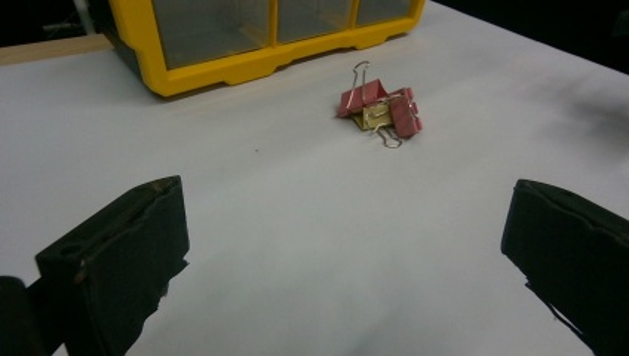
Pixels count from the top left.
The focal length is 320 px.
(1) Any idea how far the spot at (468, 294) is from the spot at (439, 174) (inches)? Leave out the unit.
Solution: 4.2
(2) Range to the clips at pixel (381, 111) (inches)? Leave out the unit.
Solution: 11.6
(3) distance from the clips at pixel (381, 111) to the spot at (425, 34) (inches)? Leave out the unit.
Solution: 10.8
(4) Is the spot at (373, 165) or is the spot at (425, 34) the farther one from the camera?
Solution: spot at (425, 34)
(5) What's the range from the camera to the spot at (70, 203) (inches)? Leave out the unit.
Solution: 8.2
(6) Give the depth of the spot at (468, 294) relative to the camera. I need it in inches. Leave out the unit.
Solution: 7.8
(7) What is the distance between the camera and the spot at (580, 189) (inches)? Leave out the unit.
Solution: 11.0
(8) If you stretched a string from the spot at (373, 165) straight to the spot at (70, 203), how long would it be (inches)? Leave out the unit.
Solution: 8.6
